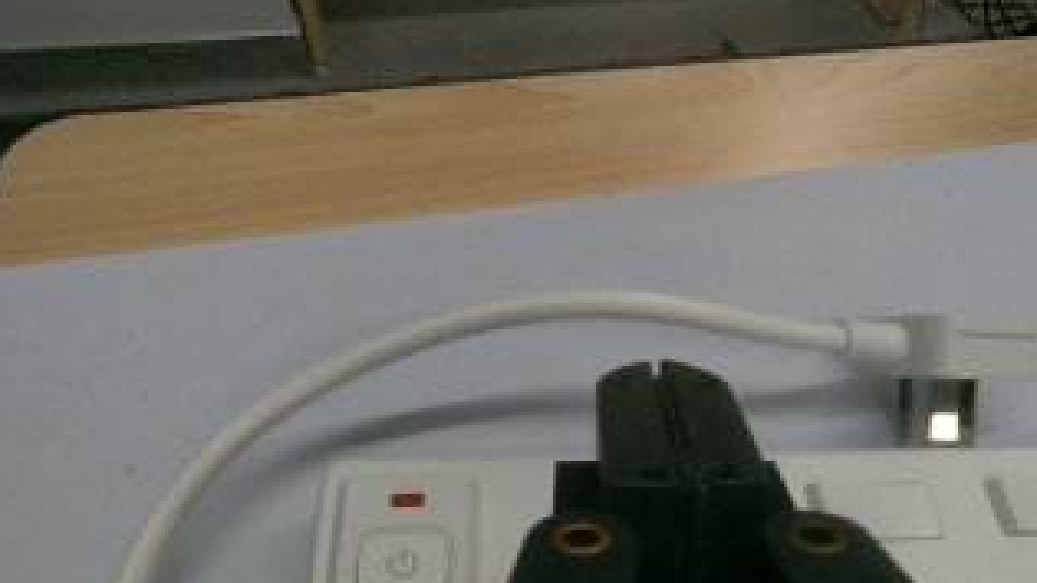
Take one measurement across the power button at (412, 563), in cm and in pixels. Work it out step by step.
Real span ≈ 1.8 cm
Endpoints: (357, 563), (449, 563)
Apparent span = 449 - 357 = 92 px
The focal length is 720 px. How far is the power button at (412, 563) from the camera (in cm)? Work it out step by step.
Depth = focal length × real span / apparent span = 720 × 1.8 / 92 = 14.1 cm
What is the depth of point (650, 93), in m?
0.314
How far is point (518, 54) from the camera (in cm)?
138.8
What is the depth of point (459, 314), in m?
0.164
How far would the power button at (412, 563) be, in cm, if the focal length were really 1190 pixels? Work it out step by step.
Depth = focal length × real span / apparent span = 1190 × 1.8 / 92 = 23.3 cm
